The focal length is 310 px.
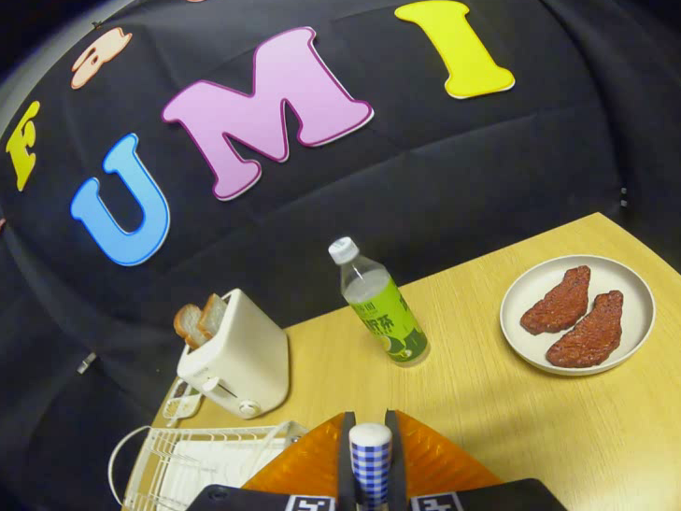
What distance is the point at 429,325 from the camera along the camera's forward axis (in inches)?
16.42

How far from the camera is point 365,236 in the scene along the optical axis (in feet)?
1.917

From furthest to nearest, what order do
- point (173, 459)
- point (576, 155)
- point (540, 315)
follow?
point (576, 155) > point (173, 459) > point (540, 315)

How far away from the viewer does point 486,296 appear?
1.323 feet

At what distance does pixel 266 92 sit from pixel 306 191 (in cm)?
23.5

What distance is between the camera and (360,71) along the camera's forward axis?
1.469ft

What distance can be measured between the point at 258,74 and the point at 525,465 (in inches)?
29.03

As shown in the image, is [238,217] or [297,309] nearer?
[238,217]

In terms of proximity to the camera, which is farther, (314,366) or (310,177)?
(310,177)

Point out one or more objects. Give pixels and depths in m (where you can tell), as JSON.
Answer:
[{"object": "pale wooden bench", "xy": [608, 429], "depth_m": 0.149}, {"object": "green-labelled bottle", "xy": [379, 303], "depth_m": 0.317}, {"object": "round cream plate", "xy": [577, 314], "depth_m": 0.270}, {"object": "spoon", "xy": [371, 471], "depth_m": 0.071}, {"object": "white toaster", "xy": [234, 359], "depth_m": 0.374}, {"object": "white wire dish rack", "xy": [188, 471]}]

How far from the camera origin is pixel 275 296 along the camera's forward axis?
658 millimetres

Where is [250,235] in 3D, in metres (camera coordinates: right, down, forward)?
(-0.180, -0.048, 0.595)

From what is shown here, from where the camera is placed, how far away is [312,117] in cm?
49.0

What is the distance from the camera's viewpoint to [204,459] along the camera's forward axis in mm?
372

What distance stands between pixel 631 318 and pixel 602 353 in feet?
0.243

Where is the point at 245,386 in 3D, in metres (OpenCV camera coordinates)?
(-0.140, 0.205, 0.380)

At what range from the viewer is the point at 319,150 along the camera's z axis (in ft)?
1.695

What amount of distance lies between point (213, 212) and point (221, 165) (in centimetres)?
10.9
